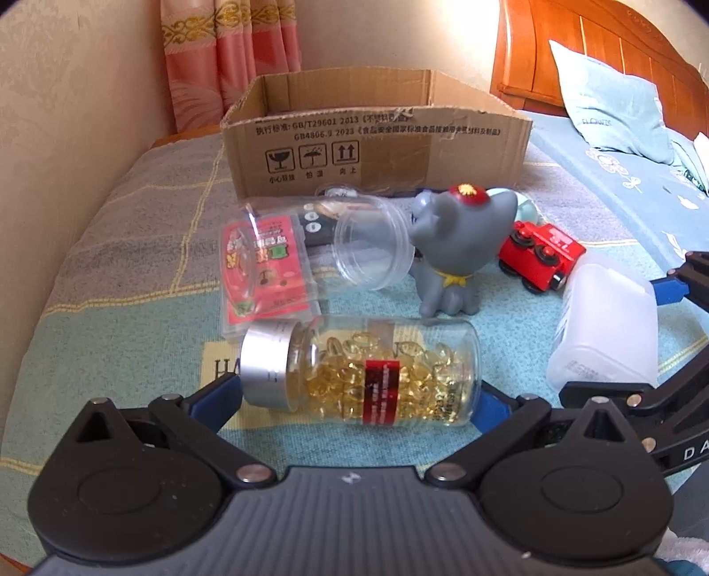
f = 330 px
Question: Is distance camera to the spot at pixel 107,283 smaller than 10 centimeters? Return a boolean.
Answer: false

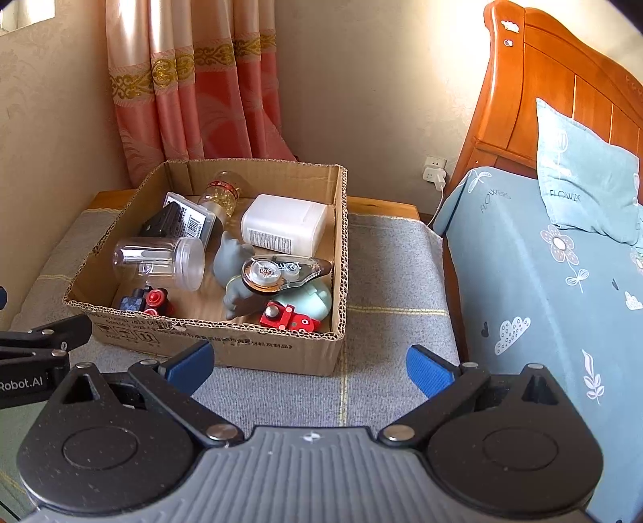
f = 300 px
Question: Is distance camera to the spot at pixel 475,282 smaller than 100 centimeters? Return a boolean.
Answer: true

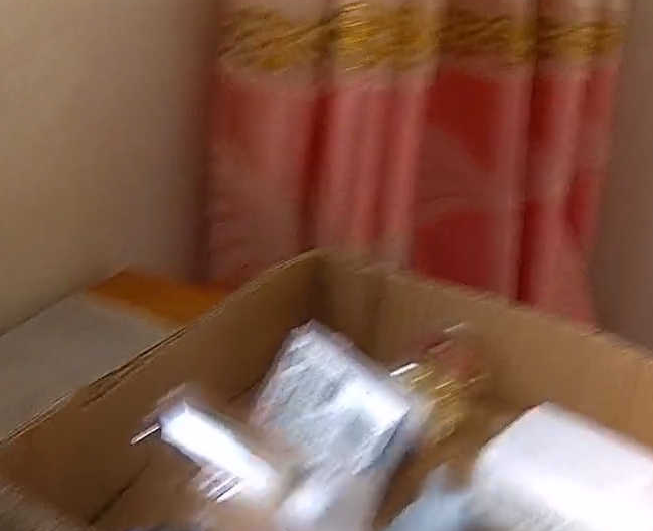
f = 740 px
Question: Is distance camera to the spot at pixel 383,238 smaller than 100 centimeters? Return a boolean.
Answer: true

